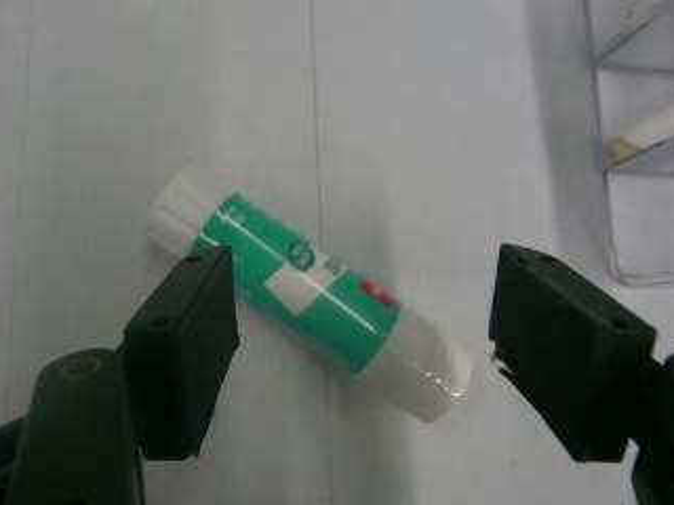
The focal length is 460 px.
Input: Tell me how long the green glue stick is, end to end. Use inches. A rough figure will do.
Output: 4
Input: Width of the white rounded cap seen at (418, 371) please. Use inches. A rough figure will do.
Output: 1
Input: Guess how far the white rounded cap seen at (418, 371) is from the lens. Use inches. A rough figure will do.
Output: 5
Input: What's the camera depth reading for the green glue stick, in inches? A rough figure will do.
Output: 5
